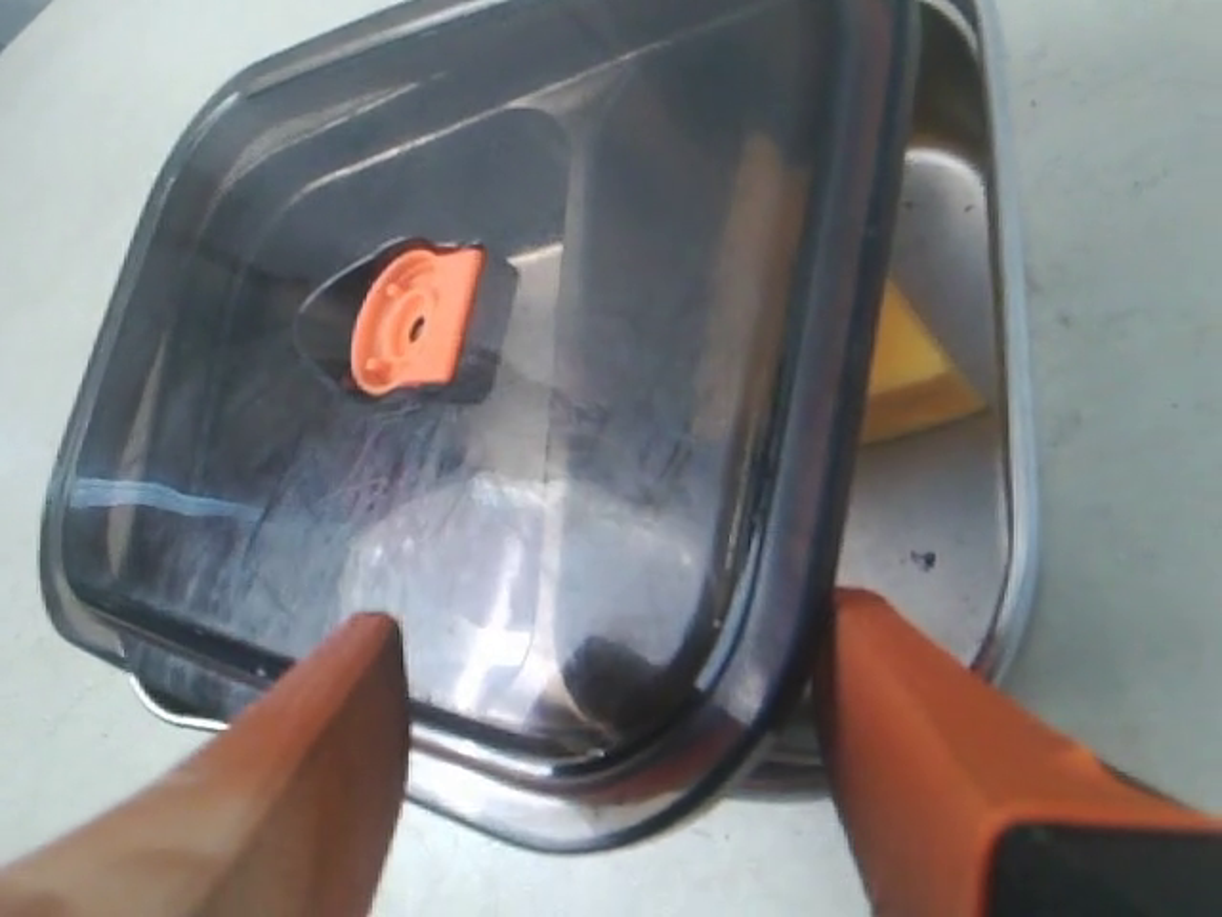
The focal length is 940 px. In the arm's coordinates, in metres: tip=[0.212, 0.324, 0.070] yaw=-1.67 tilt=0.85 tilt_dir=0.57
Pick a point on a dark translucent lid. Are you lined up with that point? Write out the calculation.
Dark translucent lid: at (482, 352)
Going straight down, the gripper lands at: (645, 683)
Offset right in the image ≈ -0.038 m
Offset up in the image ≈ 0.056 m
Image right, in the arm's axes = (cos(yaw), sin(yaw)) = (cos(-1.67), sin(-1.67)) = (-0.099, -0.995)
Image up, in the arm's axes = (-sin(yaw), cos(yaw)) = (0.995, -0.099)
Move = offset right * image right + offset up * image up = -0.038 * (-0.099, -0.995) + 0.056 * (0.995, -0.099) = (0.059, 0.032) m
New position = tip + move = (0.212, 0.324) + (0.059, 0.032) = (0.271, 0.356) m
Distance to move = sqrt(0.059^2 + 0.032^2) = 0.067 m
Lined up (within 0.02 m)? 0.067 >= 0.02, so no
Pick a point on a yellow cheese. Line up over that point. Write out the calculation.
Yellow cheese: at (919, 390)
Going straight down, the gripper lands at: (645, 683)
Offset right in the image ≈ 0.020 m
Offset up in the image ≈ 0.056 m
Image right, in the arm's axes = (cos(yaw), sin(yaw)) = (cos(-1.67), sin(-1.67)) = (-0.099, -0.995)
Image up, in the arm's axes = (-sin(yaw), cos(yaw)) = (0.995, -0.099)
Move = offset right * image right + offset up * image up = 0.020 * (-0.099, -0.995) + 0.056 * (0.995, -0.099) = (0.054, -0.025) m
New position = tip + move = (0.212, 0.324) + (0.054, -0.025) = (0.266, 0.299) m
Distance to move = sqrt(0.054^2 + (-0.025)^2) = 0.060 m
Lined up before moving (within 0.02 m)? 0.060 >= 0.02, so no
